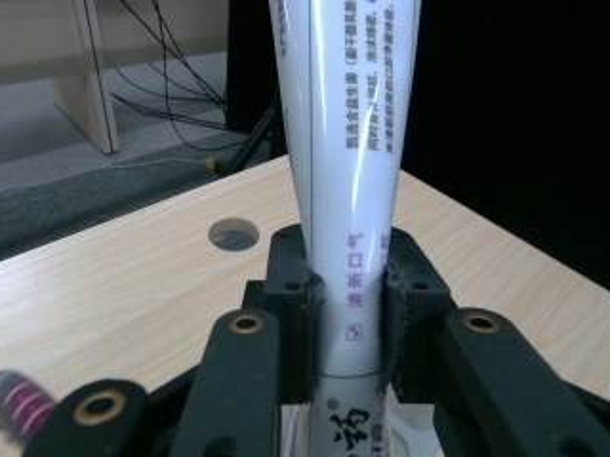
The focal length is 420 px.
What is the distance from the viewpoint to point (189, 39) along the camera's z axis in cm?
152.6

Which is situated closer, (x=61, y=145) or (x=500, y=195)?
(x=500, y=195)

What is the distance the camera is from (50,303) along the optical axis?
317 mm

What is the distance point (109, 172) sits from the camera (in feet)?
4.983

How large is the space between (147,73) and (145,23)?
0.706m

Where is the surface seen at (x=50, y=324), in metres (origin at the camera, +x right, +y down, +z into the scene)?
(-0.188, 0.071, 0.304)

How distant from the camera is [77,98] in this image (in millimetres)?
1593

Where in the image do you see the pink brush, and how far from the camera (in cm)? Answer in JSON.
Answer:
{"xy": [16, 404], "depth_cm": 10.8}

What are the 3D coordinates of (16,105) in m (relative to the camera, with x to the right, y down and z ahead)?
(-1.251, -0.533, 1.779)

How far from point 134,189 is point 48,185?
0.921ft

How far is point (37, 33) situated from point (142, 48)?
325 mm

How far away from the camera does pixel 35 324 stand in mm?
302

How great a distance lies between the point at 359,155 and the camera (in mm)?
83

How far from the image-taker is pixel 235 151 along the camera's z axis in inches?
66.75

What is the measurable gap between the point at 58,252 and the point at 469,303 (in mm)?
368

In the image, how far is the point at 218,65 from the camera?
1837 mm

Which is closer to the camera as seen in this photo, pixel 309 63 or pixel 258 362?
pixel 258 362

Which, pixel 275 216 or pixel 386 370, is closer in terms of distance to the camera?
pixel 386 370
